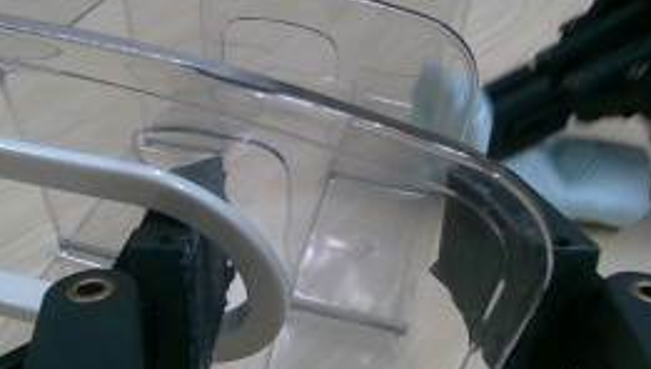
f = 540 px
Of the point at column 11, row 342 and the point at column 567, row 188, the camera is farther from the point at column 567, row 188.
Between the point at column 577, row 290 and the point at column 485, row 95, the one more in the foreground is the point at column 577, row 290.
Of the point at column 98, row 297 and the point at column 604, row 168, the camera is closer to the point at column 98, row 297.
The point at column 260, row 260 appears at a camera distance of 3.5 inches.
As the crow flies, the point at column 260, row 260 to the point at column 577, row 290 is 1.8 inches.
